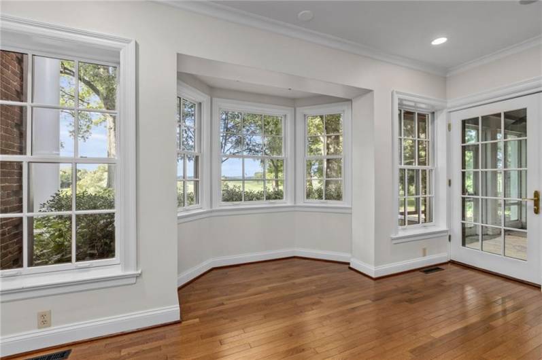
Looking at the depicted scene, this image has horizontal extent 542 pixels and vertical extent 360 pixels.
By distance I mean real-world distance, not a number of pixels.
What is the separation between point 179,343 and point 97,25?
2.58 meters

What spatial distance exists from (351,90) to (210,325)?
303 centimetres

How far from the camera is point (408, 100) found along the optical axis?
11.8 feet

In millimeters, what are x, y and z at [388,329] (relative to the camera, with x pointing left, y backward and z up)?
(-987, -2213, -1258)

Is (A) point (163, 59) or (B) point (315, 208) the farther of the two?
(B) point (315, 208)

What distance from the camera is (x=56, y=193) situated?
2.12 meters

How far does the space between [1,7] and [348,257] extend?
436 cm

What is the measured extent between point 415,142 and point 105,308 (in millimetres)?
4244

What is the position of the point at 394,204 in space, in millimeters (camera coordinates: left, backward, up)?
(-1630, -3494, -329)

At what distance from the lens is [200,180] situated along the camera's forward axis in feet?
11.9

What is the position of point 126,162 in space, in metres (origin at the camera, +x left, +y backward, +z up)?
(1.19, -2.18, 0.14)

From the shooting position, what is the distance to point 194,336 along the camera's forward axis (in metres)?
2.12

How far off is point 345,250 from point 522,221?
7.11 ft

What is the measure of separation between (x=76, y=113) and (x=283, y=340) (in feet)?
8.11

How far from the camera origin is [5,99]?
197 cm

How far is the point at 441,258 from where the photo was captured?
390cm

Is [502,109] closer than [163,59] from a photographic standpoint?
No

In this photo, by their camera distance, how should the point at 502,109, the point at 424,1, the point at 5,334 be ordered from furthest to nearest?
1. the point at 502,109
2. the point at 424,1
3. the point at 5,334

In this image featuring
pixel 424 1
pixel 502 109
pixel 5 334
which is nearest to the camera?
pixel 5 334

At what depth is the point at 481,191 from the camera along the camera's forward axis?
3.62 metres

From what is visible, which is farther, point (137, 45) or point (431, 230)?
point (431, 230)

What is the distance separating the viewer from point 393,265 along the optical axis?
349cm

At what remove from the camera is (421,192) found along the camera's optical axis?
3963mm
